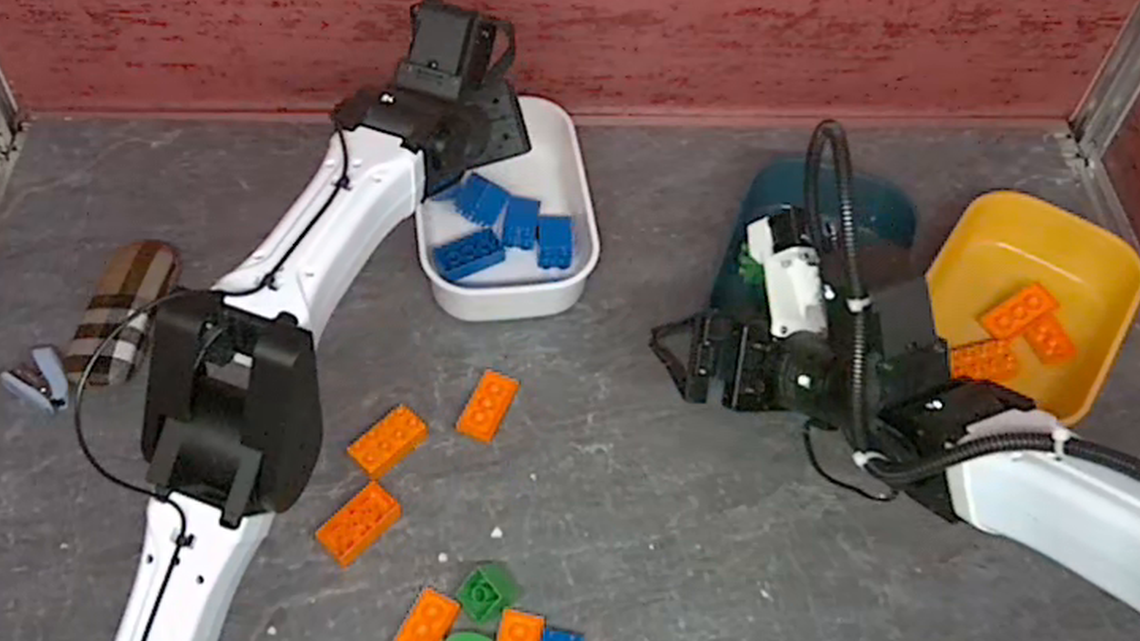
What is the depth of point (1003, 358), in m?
1.02
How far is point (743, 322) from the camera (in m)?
0.81
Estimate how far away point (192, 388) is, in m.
0.67
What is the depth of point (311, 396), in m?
0.67
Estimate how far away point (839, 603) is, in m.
0.91
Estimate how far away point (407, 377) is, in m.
1.04
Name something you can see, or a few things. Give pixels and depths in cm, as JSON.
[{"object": "green lego", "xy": [488, 591], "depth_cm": 88.7}, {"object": "plaid brown cylinder", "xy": [146, 274], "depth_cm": 106.9}]
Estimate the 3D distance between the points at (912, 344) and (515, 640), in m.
0.39
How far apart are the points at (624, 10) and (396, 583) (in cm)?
59.3
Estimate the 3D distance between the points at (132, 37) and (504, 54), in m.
0.49
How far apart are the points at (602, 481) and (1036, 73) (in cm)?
66.4
